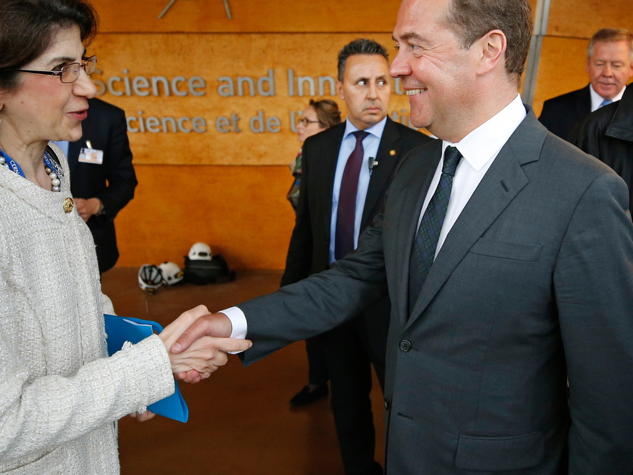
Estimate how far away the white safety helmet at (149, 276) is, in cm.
543.4
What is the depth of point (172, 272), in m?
5.582
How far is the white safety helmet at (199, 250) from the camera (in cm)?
573.8
